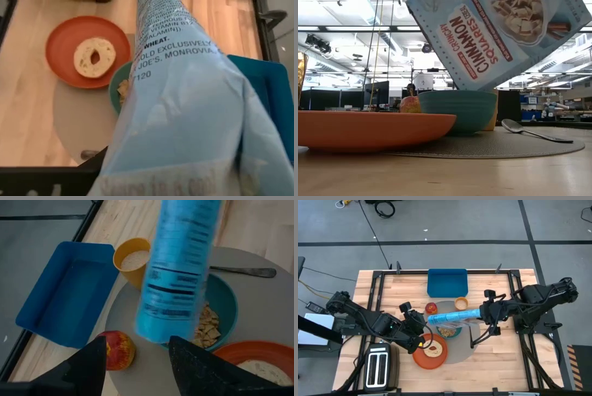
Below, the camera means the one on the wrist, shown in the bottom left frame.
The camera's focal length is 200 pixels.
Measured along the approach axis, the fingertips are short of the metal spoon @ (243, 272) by 29.1 cm.
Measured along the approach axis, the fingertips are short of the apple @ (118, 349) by 19.2 cm.
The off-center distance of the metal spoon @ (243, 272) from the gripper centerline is 22.5 cm right.
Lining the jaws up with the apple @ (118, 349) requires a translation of 1.8 cm left and 11.7 cm down.
